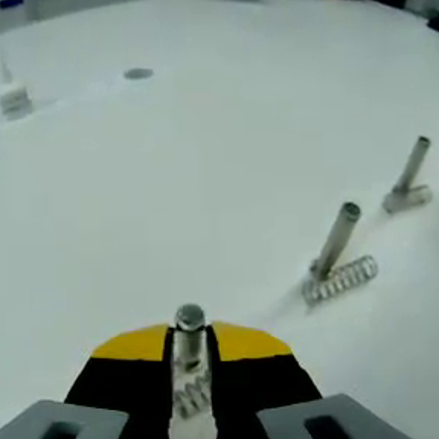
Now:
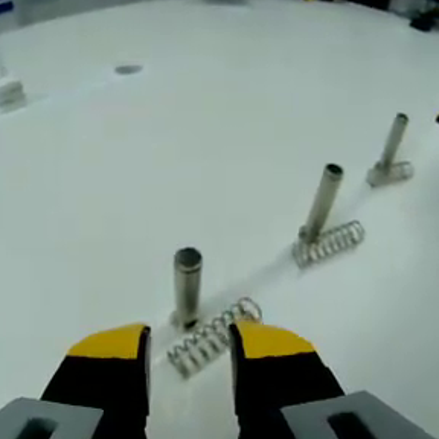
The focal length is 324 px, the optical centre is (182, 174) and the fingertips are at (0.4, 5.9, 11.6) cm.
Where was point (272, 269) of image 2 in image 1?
[280, 305]
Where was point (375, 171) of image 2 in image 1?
[392, 196]
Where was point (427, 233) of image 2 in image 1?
out of view
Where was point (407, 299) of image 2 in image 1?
[416, 338]
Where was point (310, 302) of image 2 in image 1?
[320, 339]
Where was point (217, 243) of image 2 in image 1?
[226, 270]
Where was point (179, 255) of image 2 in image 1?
[181, 312]
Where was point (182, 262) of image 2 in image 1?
[184, 320]
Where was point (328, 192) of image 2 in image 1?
[343, 231]
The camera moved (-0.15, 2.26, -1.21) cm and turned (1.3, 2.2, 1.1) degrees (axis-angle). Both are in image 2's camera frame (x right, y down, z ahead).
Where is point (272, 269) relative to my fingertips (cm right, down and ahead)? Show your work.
In image 1: (280, 305)
Lens distortion: too large to triangulate
Estimated depth: about 18.7 cm
Right of the camera: about 5.5 cm
Down from the camera: about 5.8 cm
Offset = (right, down, depth) - fingertips = (5.5, 5.8, 18.7) - (0.4, 5.9, 11.6) = (5.1, -0.1, 7.1) cm
Between the fingers? no
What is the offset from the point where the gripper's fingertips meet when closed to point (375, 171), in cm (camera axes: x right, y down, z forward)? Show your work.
In image 1: (392, 196)
Lens distortion: too large to triangulate
Estimated depth: about 24.8 cm
Right of the camera: about 16.9 cm
Down from the camera: about -0.3 cm
Offset = (right, down, depth) - fingertips = (16.9, -0.3, 24.8) - (0.4, 5.9, 11.6) = (16.5, -6.2, 13.2) cm
Between the fingers? no
